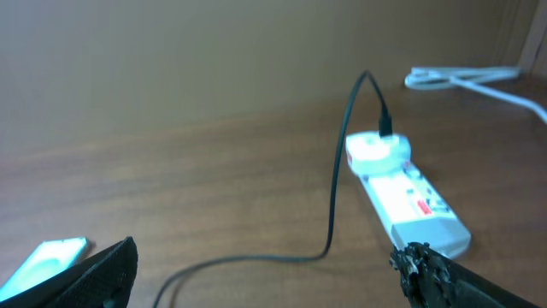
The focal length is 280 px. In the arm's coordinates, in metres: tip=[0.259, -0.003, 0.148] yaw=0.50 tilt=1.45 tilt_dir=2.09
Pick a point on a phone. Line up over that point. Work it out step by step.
Phone: pixel (55, 255)
Spot straight below the gripper: below the picture
Offset right in the picture ≈ -0.281 m
Offset up in the picture ≈ 0.148 m
Picture right, in the arm's axes = (cos(yaw), sin(yaw)) = (cos(0.50), sin(0.50)) = (0.878, 0.479)
Picture up, in the arm's axes = (-sin(yaw), cos(yaw)) = (-0.479, 0.878)
Move = offset right × picture right + offset up × picture up = -0.281 × (0.878, 0.479) + 0.148 × (-0.479, 0.878) = (-0.318, -0.005) m
New position = tip + move = (0.259, -0.003) + (-0.318, -0.005) = (-0.059, -0.008) m
Length of the move = √((-0.318)² + (-0.005)²) = 0.318 m
Lined up before moving (within 0.02 m)? 0.318 ≥ 0.02, so no
